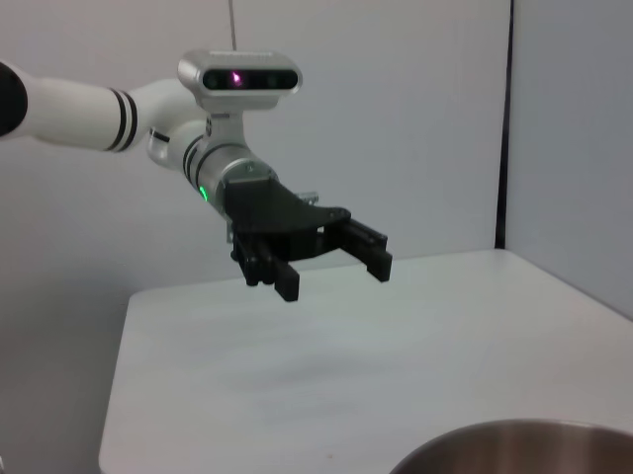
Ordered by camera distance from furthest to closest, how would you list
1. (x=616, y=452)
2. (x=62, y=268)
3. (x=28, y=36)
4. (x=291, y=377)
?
1. (x=62, y=268)
2. (x=28, y=36)
3. (x=291, y=377)
4. (x=616, y=452)

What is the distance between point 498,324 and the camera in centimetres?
73.0

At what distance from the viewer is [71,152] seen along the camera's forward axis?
2.652ft

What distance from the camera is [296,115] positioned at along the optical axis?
33.92 inches

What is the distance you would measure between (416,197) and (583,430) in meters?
0.59

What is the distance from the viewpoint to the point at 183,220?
2.861 feet

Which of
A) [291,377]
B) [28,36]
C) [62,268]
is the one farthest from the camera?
[62,268]

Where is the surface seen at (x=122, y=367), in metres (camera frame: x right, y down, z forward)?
(-0.222, 0.143, 0.667)

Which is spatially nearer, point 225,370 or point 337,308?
point 225,370

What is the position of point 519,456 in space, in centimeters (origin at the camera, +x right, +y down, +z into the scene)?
(12.9, 14.3, 39.6)

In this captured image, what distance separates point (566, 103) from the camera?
79.9 cm

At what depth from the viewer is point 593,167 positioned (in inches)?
29.94

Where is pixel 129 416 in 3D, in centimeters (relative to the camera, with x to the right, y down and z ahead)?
(-18.4, 17.0, 57.4)

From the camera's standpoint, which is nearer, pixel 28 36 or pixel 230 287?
pixel 28 36

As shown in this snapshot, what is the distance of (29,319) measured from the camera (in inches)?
33.75

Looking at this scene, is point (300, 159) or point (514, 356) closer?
point (514, 356)

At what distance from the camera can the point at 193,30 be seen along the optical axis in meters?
0.80

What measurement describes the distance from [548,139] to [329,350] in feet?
1.45

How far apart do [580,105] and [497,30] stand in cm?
19.7

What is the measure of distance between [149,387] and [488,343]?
37.4cm

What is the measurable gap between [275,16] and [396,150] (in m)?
0.26

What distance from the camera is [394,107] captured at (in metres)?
0.89

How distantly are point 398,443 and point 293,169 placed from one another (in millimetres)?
474
